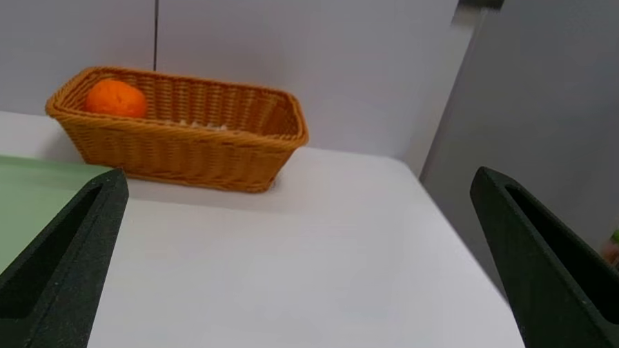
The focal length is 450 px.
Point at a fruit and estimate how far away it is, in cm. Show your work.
Position in the image: (114, 99)
Edge pixels: (86, 94), (146, 101)
Apparent size = √((146 - 86)² + (101 - 94)²) = 60 px
Physical size ≈ 7.0 cm
Distance = focal length × physical size / apparent size = 450 × 7.0 / 60 = 52.5 cm
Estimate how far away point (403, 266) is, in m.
0.465
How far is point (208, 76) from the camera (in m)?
0.643
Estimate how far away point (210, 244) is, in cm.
44.8
